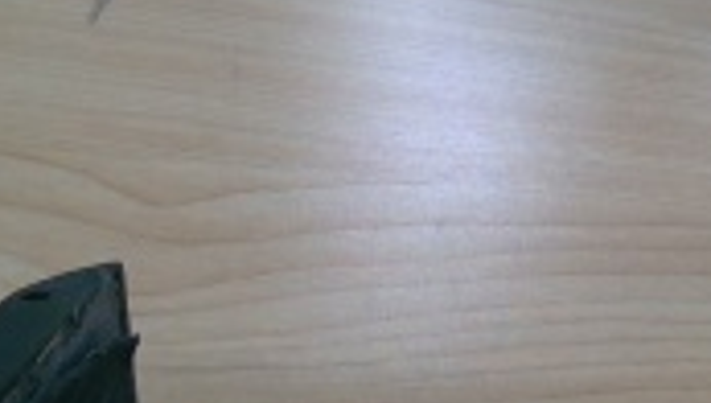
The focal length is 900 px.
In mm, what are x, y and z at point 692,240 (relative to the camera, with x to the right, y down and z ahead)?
(75, 9, 194)

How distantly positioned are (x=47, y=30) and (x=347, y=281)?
0.326 feet

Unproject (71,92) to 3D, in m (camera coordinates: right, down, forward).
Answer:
(-0.060, -0.023, 0.196)

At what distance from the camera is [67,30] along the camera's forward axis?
0.214 meters

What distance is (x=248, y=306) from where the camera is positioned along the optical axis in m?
0.157

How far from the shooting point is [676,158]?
218 mm

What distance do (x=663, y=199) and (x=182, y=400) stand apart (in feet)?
0.400

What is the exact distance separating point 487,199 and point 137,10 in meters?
0.100

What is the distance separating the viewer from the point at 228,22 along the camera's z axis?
9.09 inches

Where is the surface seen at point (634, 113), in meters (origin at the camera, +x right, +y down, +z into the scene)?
(0.073, -0.022, 0.232)

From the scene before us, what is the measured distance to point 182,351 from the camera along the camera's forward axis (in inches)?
5.76

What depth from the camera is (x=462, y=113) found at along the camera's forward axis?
21.8cm

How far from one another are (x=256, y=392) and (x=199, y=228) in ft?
0.132

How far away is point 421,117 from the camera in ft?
0.697

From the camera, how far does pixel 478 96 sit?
0.737 ft

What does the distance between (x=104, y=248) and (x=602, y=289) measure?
0.314ft

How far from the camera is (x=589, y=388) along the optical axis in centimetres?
15.5

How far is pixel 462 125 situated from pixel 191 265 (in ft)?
0.265
